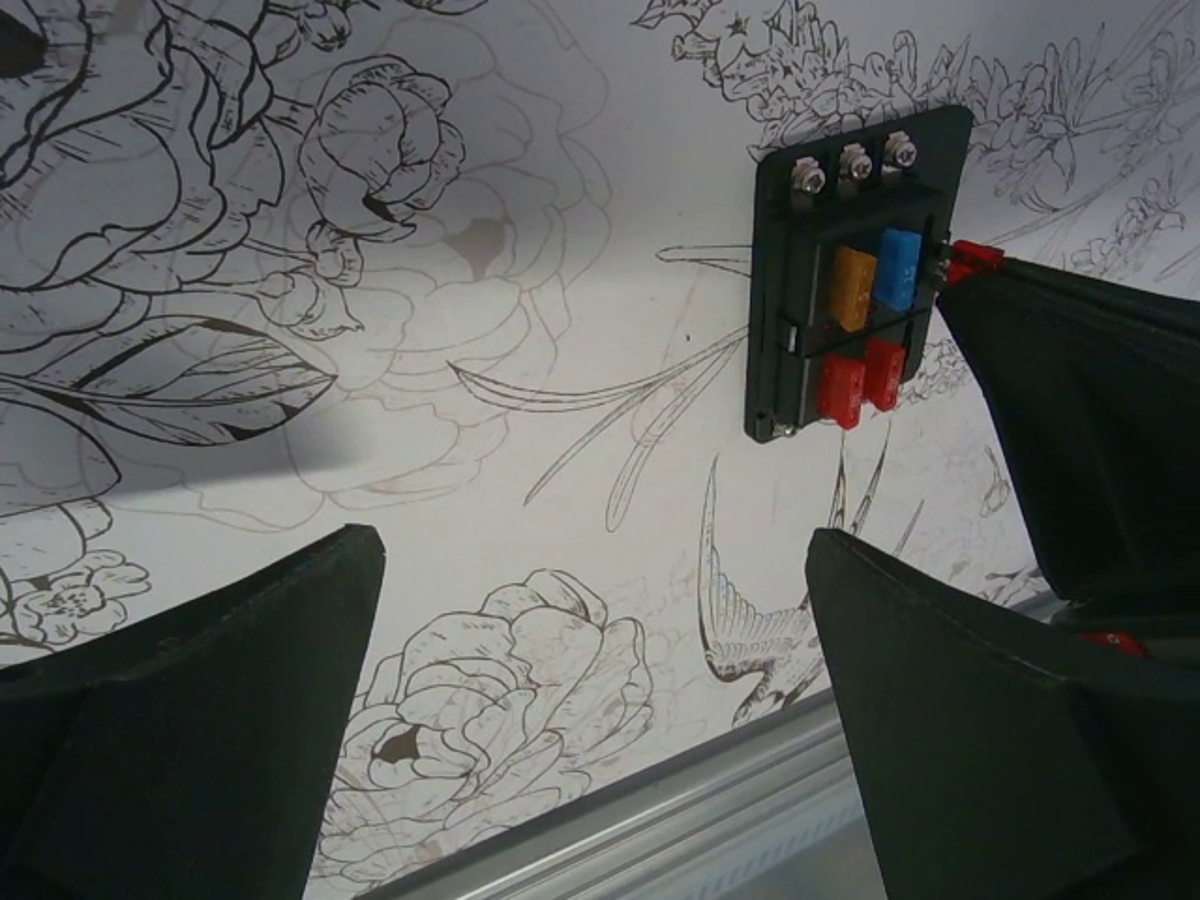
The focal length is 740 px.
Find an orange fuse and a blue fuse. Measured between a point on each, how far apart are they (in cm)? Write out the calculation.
Orange fuse: at (852, 267), depth ≈ 17.9 cm
Blue fuse: at (893, 289), depth ≈ 18.6 cm
Offset across the image ≈ 1.3 cm
Depth offset = 18.6 - 17.9 = 0.7 cm
Straight-line distance = sqrt(offset across the image^2 + depth offset^2) = sqrt(1.3^2 + 0.7^2) = 1.5 cm
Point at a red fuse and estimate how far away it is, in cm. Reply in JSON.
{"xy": [844, 375], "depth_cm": 19.4}
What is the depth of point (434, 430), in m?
0.17
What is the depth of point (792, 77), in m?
0.17
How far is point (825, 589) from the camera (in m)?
0.14
